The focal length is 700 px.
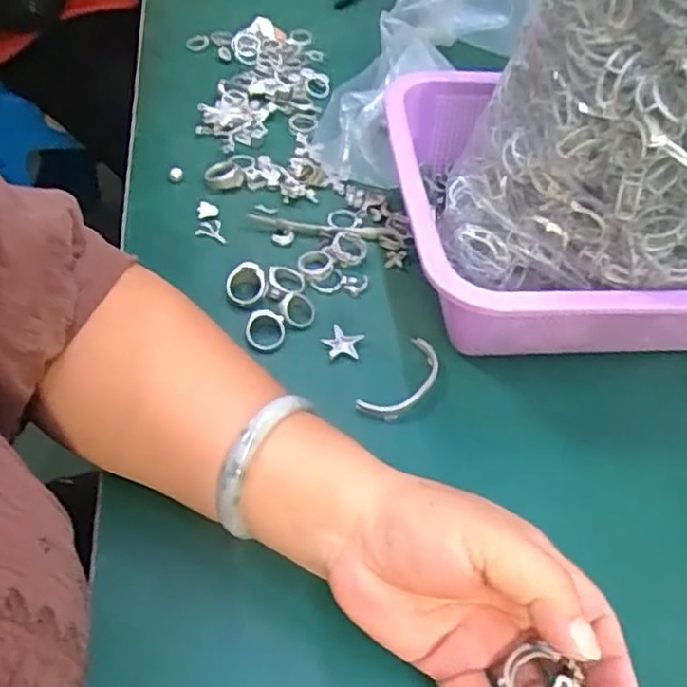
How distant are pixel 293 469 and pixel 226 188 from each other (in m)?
0.278

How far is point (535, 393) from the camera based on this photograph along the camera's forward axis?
0.425 metres

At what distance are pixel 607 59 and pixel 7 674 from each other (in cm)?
32.3

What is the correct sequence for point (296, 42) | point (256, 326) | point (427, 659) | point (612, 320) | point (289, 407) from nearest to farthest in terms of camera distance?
1. point (427, 659)
2. point (289, 407)
3. point (612, 320)
4. point (256, 326)
5. point (296, 42)

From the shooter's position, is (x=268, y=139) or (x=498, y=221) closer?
(x=498, y=221)

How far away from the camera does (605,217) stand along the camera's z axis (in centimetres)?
34.9

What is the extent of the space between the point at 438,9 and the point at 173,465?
0.478 metres

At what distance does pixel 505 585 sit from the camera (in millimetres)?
248

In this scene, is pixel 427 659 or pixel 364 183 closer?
pixel 427 659

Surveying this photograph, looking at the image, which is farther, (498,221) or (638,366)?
(638,366)

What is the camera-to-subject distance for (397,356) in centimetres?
42.3

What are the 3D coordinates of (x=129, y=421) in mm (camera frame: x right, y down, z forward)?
(-97, 35, 318)

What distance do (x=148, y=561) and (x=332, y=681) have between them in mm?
100

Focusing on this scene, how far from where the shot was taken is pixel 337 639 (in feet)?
1.037

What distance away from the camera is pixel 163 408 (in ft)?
1.016

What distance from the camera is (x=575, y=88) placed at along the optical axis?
0.317 meters

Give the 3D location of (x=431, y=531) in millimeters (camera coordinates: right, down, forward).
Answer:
(32, 69, 257)

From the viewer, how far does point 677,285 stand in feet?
1.199

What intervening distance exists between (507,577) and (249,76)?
484mm

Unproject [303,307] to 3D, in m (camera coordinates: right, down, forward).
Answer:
(-0.025, -0.022, 0.440)

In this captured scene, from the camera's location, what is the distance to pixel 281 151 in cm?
54.6

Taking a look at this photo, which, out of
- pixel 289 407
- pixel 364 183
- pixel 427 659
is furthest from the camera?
pixel 364 183

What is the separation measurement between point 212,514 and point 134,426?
0.053 m
